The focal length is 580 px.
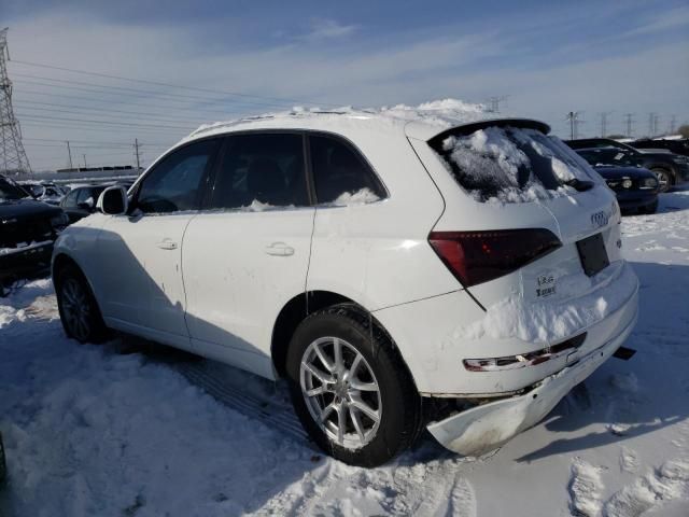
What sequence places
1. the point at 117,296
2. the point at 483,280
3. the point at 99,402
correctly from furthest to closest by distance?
the point at 117,296
the point at 99,402
the point at 483,280

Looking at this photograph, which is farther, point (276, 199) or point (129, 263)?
point (129, 263)

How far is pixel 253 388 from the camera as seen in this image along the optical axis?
3988 mm

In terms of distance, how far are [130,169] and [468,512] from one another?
2063 inches

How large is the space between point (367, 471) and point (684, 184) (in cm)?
1776

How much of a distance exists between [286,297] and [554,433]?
161 centimetres

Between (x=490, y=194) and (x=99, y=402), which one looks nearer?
(x=490, y=194)

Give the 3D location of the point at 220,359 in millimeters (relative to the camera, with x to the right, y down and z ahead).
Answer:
(-789, 639, 3684)

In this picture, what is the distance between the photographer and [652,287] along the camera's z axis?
5.47 m

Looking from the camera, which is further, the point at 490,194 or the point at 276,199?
the point at 276,199

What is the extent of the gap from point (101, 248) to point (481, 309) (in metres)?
3.29

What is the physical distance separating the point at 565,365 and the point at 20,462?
9.05 feet

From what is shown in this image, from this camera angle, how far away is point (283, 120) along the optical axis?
11.4 feet

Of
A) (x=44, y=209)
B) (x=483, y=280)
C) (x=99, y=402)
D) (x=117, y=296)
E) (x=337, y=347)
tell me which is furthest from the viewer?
(x=44, y=209)

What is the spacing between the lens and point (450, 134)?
2.82 metres

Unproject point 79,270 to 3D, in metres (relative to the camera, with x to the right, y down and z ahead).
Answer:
(-2.30, 0.11, 5.04)

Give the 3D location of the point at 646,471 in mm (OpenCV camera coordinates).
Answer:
(1411, 994, 2713)

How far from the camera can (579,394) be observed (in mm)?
3479

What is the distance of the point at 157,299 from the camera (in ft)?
13.5

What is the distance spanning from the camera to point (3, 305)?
6.77 metres

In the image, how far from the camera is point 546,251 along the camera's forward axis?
8.36ft

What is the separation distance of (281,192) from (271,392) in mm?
1418

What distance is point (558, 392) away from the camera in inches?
101
